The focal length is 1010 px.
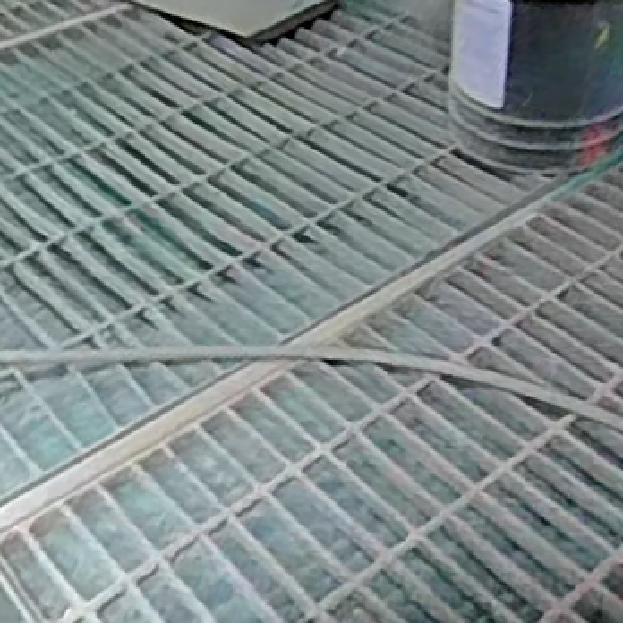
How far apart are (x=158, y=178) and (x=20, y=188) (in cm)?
19.0

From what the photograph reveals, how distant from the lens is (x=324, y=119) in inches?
59.14

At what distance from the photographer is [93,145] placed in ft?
4.844

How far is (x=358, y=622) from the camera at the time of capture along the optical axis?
89.1 cm

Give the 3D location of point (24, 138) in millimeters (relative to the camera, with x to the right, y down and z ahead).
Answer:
(-422, -254, 1482)

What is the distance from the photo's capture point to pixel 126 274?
128.0 cm

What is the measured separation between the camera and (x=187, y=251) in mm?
1318

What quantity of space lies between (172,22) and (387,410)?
942 millimetres

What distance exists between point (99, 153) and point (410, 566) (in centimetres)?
80.8

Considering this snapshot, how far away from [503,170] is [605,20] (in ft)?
0.758

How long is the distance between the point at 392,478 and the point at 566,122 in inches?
22.84

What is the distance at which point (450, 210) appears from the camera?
4.402 ft

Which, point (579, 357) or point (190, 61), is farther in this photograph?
point (190, 61)

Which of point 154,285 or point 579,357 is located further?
point 154,285

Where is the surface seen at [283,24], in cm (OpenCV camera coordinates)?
(-4.8, -49.2, 172.4)

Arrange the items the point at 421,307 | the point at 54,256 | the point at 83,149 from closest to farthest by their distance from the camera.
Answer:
the point at 421,307, the point at 54,256, the point at 83,149

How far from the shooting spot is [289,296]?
118.5cm

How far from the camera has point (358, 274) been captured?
4.069 ft

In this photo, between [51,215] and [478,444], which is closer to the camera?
[478,444]

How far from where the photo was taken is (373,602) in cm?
89.3

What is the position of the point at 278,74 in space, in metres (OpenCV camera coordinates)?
(-0.053, -0.380, 1.617)

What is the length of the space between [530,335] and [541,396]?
0.095 m

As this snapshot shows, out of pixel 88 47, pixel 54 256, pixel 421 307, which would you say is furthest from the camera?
pixel 88 47
